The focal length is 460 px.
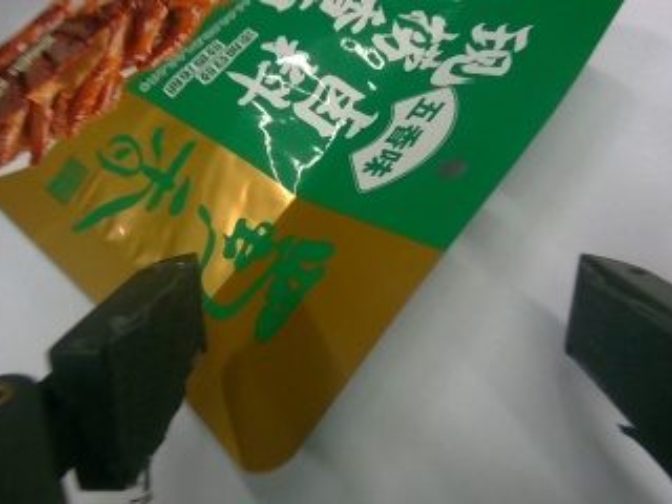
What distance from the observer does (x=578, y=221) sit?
0.120 metres

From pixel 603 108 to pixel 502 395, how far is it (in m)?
0.093

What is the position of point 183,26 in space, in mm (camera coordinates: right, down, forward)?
(-56, -84, 169)

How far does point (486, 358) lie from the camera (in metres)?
0.108

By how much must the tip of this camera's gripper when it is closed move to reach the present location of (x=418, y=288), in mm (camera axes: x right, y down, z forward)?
(11, 1, 7)

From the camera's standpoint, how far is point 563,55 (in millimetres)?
120

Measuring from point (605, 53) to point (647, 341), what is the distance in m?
0.118

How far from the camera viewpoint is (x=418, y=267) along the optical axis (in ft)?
0.324

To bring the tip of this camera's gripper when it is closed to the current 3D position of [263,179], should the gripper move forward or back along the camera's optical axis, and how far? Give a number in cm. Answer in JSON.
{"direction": "forward", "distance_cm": 2.0}

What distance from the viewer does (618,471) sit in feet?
0.306

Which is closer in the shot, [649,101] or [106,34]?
[649,101]

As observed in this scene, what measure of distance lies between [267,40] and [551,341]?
0.417ft

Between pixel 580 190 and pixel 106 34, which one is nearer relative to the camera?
pixel 580 190

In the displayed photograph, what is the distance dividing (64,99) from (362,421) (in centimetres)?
15.3

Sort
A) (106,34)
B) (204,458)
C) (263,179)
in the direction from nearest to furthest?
(204,458) → (263,179) → (106,34)

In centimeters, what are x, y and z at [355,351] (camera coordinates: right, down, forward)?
(0.4, 2.1, 9.4)

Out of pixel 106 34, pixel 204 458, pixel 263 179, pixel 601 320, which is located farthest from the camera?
pixel 106 34

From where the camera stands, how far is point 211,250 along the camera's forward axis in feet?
0.417

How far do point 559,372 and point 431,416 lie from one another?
31 millimetres

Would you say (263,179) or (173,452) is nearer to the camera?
(173,452)

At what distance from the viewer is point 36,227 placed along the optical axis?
0.150 m

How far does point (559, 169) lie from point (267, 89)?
0.298ft

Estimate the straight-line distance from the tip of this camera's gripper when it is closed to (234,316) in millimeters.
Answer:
38

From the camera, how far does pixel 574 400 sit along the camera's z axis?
101 mm

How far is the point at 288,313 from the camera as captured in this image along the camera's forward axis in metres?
0.108

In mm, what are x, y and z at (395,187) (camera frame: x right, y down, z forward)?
(15, -16, 115)

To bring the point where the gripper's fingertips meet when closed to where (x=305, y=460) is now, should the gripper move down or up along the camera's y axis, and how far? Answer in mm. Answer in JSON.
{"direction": "down", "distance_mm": 40}
